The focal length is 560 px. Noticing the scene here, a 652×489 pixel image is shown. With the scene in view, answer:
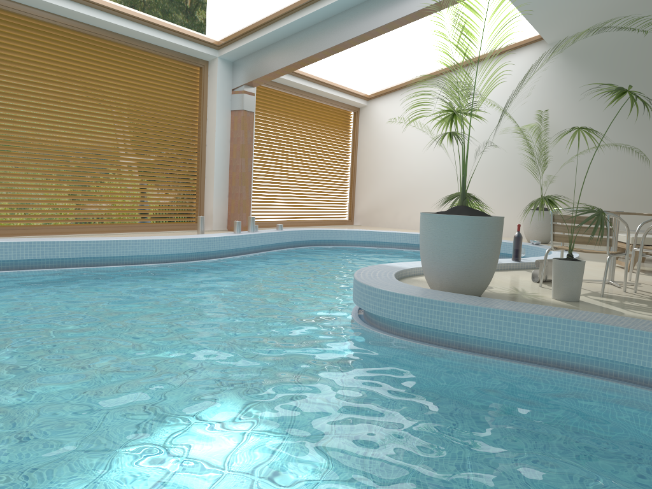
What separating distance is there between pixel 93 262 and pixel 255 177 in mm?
5262

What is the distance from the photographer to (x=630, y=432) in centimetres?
256

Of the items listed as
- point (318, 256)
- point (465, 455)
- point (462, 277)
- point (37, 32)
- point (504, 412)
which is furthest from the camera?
point (318, 256)

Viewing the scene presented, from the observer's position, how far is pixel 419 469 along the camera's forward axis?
2116mm

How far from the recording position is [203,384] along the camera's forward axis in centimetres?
293

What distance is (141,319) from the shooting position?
429 cm

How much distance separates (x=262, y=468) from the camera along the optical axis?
206cm

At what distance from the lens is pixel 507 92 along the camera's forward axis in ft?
40.7

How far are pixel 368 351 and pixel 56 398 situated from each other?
1865 millimetres

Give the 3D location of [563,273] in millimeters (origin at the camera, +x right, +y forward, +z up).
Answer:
(1880, 4475, -230)

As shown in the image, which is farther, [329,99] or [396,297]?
[329,99]

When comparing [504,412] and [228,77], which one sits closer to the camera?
[504,412]

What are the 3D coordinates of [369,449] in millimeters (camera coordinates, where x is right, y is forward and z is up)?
(175, 2265, -821)

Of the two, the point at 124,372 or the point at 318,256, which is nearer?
the point at 124,372

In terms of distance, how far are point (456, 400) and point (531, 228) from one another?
8.97 m

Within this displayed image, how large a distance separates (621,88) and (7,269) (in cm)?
624

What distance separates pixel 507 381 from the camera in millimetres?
3212

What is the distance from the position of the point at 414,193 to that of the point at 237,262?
271 inches

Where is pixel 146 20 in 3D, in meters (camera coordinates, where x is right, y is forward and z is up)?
(-2.68, 8.46, 3.35)

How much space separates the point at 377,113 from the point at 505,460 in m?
12.7

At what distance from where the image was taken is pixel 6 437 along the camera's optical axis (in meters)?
2.22

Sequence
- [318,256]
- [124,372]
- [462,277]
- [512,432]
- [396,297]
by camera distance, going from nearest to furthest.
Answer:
1. [512,432]
2. [124,372]
3. [396,297]
4. [462,277]
5. [318,256]

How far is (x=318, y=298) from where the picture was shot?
5.47m
